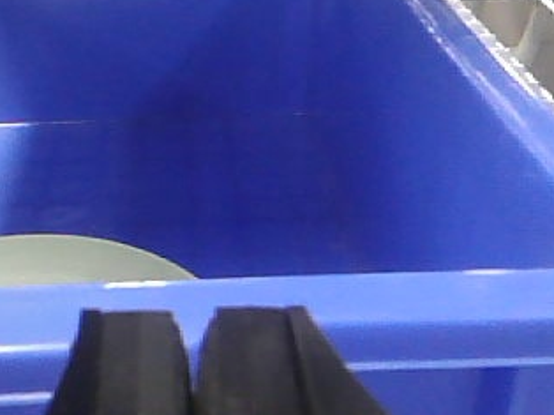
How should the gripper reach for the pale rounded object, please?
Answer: Raise the gripper clear of the bin's front rim, then lower it gently over the object and grip it lightly.
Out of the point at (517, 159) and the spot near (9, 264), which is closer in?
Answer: The point at (517, 159) sits closer.
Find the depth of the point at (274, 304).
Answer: Maybe 7.8 inches.
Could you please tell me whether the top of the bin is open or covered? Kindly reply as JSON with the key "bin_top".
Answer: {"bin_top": "open"}
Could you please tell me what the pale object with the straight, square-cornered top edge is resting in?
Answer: Its top edge is actually curved; it's in a bin.
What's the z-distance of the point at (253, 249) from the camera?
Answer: Around 19.7 inches.
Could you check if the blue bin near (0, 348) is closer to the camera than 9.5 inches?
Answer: Yes.
